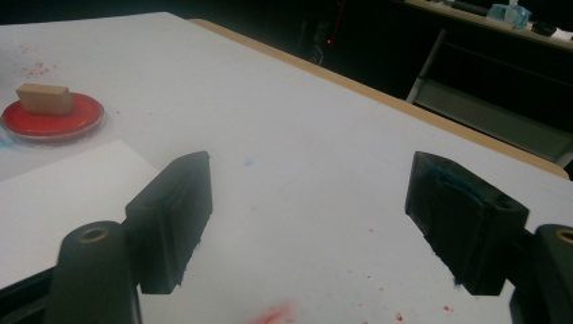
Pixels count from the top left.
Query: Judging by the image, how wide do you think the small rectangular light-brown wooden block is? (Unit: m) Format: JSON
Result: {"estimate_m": 0.026}
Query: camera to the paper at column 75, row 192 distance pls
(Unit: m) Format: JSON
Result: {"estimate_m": 0.224}
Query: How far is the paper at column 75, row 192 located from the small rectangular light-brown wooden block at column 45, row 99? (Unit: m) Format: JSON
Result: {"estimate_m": 0.103}
